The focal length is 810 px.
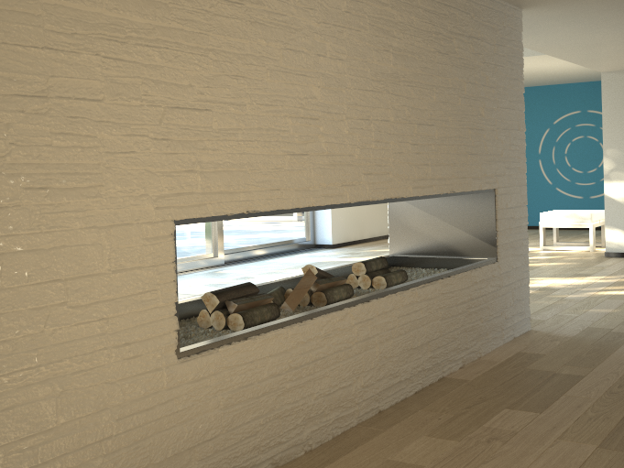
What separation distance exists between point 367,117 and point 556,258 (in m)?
5.85

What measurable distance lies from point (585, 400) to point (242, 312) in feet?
5.05

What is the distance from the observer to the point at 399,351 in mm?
3551

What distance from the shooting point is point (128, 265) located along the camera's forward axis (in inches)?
88.0

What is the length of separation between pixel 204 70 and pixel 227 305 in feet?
3.33

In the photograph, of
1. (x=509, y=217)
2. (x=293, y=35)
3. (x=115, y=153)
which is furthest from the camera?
(x=509, y=217)

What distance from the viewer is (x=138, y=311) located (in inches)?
89.9

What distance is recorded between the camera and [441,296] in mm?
3922

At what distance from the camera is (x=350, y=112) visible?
3194 mm

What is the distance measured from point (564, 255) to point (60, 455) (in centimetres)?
756

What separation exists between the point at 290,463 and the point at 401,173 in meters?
1.35

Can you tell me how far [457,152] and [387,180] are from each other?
77 centimetres

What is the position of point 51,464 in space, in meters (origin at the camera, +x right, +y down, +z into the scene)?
(-0.64, 0.57, 2.04)

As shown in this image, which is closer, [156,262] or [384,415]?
[156,262]

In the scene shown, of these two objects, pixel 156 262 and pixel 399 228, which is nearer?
pixel 156 262

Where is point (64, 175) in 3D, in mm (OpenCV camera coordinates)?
(-622, -148, 2045)

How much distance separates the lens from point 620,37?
6054 millimetres

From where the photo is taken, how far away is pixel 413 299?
144 inches

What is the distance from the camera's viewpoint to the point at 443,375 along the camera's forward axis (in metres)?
3.94

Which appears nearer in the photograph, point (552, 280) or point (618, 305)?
point (618, 305)

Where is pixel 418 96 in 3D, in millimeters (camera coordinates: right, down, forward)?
(487, -629, 3683)

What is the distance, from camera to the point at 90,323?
2.13m

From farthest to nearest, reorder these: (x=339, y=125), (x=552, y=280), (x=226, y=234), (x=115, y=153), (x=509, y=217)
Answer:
1. (x=226, y=234)
2. (x=552, y=280)
3. (x=509, y=217)
4. (x=339, y=125)
5. (x=115, y=153)
